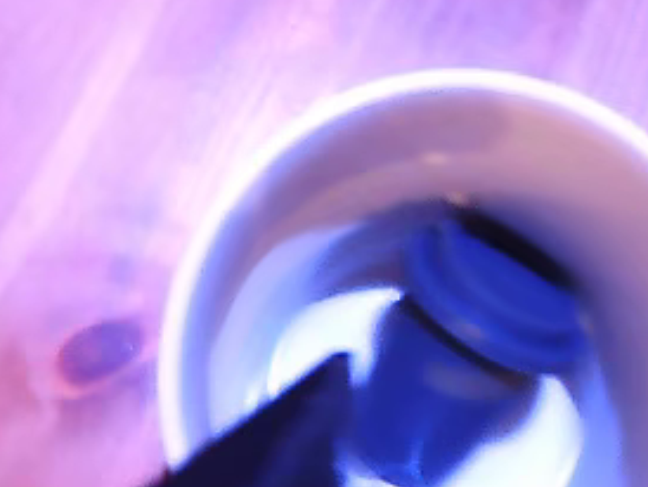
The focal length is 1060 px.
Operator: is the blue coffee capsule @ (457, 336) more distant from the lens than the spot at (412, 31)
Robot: No
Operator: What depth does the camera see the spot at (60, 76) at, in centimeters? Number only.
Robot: 23.9
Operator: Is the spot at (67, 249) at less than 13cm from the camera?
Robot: No
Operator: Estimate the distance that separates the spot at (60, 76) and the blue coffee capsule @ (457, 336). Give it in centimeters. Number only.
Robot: 10.7
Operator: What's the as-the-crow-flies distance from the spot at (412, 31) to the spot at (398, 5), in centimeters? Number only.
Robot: 0.7
